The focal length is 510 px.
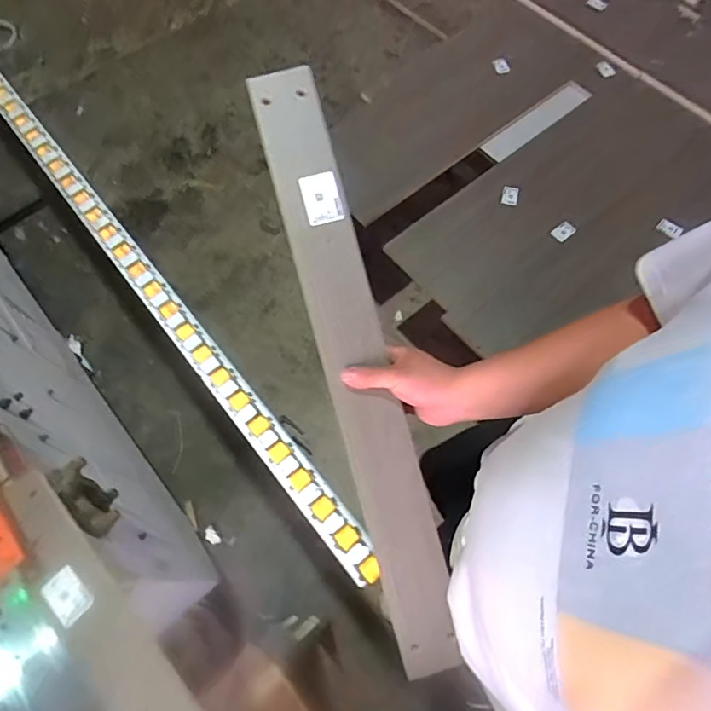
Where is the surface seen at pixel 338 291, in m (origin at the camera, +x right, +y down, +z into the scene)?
(-0.020, -0.078, 0.622)

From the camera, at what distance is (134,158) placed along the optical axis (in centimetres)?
200.1

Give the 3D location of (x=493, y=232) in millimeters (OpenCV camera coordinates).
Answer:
(386, -346, 1442)

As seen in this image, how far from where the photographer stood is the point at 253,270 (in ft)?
5.913

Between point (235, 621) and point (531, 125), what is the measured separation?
1740 millimetres

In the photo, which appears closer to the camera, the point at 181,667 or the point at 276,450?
the point at 276,450

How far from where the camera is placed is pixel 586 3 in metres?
1.855

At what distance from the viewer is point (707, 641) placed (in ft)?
0.724

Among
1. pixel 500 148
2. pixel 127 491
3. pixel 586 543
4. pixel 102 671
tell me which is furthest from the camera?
pixel 500 148

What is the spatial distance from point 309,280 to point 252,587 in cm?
111.4

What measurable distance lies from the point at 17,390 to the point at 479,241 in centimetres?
116.4

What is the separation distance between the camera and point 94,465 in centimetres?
102.8

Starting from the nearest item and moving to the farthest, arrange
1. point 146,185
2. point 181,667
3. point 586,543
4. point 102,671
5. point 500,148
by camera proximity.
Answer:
point 586,543 → point 102,671 → point 181,667 → point 500,148 → point 146,185

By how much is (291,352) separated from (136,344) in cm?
55.4

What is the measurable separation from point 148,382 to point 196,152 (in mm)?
969

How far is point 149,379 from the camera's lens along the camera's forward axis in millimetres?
1814

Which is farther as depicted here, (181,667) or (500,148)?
(500,148)

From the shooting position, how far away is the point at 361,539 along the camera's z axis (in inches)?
26.50

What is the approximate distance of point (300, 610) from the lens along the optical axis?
4.664 ft

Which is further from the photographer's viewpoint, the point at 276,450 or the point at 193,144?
the point at 193,144

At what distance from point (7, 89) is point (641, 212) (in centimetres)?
154.3

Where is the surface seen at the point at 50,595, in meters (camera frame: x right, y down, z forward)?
(-0.375, 0.295, 0.631)

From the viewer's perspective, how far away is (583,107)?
1658 mm
